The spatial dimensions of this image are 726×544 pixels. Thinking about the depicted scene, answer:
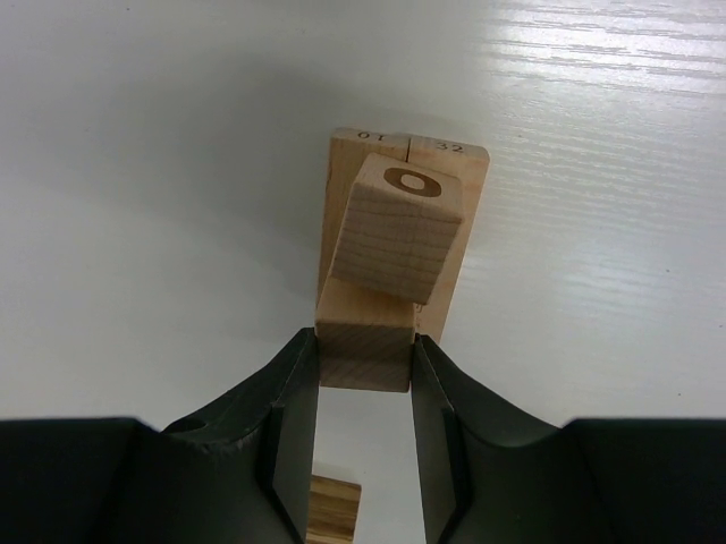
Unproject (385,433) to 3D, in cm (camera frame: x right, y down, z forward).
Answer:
(0.7, 7.7, 22.0)

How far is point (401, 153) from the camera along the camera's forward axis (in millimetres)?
137

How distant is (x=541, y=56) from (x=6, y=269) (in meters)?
0.23

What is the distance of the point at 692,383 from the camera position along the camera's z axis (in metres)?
0.18

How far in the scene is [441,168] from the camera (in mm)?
136

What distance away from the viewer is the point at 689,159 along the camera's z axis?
13.7 centimetres

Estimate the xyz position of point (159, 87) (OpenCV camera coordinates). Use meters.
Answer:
(-0.071, -0.064, 0.148)

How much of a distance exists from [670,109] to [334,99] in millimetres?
102

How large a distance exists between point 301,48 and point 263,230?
66mm

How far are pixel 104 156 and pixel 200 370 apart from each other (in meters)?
0.10

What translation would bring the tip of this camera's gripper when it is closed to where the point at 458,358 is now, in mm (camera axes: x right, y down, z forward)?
(40, 13, 41)

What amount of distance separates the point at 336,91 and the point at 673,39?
9.7cm

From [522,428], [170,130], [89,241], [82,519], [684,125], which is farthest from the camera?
[89,241]

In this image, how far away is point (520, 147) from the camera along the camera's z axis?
14.2 cm

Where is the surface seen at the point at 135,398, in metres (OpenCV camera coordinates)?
(-0.124, 0.064, 0.233)

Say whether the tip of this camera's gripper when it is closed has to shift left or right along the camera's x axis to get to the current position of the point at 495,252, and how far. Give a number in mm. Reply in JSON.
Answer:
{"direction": "right", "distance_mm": 48}

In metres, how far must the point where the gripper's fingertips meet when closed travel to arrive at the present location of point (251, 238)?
0.06

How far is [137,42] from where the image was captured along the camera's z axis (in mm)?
142

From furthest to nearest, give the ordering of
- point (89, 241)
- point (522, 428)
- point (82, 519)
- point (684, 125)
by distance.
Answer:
point (89, 241) → point (684, 125) → point (522, 428) → point (82, 519)

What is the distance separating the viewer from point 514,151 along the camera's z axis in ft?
0.47

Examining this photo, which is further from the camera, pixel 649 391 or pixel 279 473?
pixel 649 391

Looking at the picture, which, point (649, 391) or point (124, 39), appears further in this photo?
point (649, 391)

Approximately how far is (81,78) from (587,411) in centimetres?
23.6

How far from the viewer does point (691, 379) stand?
0.18 metres

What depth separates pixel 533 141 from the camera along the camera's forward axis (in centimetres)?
14.1

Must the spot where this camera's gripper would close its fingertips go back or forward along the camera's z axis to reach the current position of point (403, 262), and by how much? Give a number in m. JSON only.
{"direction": "back", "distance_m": 0.028}

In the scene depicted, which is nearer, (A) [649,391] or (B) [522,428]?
(B) [522,428]
